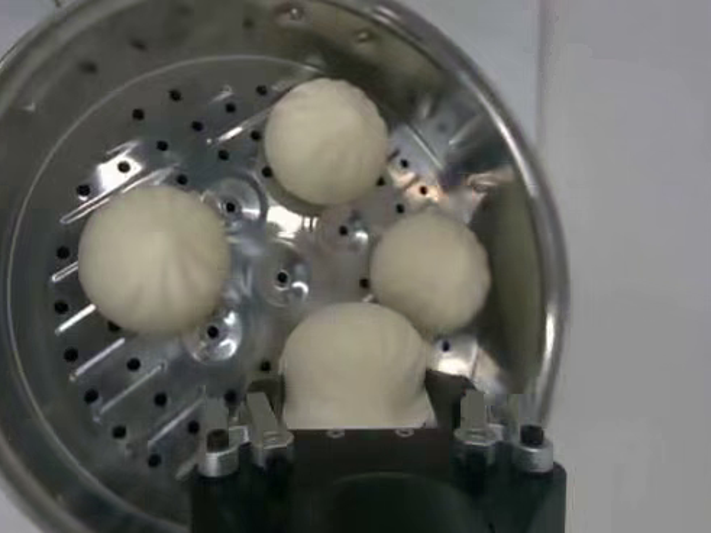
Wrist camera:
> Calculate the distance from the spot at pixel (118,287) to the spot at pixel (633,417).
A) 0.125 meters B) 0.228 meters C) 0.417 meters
C) 0.417 meters
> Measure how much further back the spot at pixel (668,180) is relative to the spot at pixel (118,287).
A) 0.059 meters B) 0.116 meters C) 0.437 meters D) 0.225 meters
D) 0.225 meters
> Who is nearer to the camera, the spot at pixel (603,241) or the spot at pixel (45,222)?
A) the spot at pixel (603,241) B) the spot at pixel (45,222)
B) the spot at pixel (45,222)
